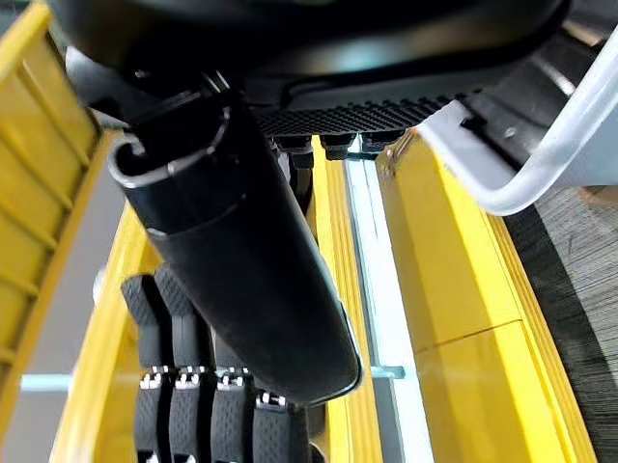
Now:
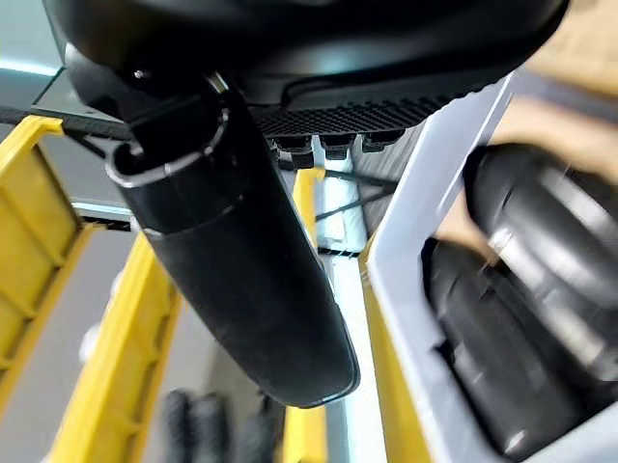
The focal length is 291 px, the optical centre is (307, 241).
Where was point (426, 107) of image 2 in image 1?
on the gripper
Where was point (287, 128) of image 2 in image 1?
on the gripper
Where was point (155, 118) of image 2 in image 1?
on the gripper
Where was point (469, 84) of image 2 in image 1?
on the gripper
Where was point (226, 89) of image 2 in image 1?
on the gripper
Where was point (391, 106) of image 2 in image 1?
on the gripper
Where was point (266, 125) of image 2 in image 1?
on the gripper
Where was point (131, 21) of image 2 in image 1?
on the gripper
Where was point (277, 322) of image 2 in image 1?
on the gripper
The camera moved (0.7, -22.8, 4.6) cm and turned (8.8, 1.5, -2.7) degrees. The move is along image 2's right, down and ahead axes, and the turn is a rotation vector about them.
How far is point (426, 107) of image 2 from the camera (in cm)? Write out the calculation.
Same point in image 1: it moves with the camera, so can't triangulate
Estimated depth ≈ 6.8 cm
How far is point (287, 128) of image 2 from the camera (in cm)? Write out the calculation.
Same point in image 1: it moves with the camera, so can't triangulate
Estimated depth ≈ 8.2 cm
